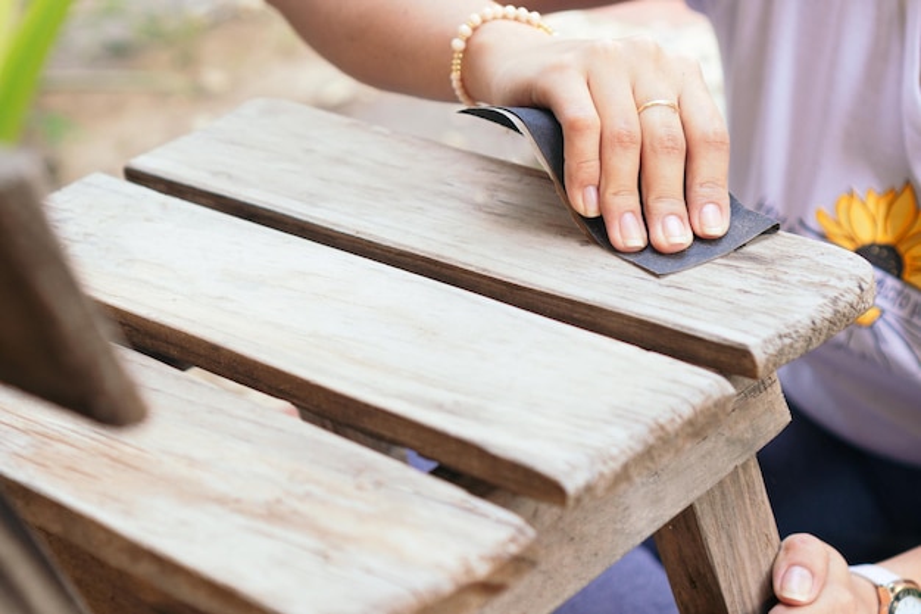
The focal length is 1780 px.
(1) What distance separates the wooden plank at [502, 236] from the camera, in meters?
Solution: 0.888 m
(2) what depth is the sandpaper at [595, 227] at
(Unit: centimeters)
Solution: 88.2 cm
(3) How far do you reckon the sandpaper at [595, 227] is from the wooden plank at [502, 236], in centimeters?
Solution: 4.6 cm
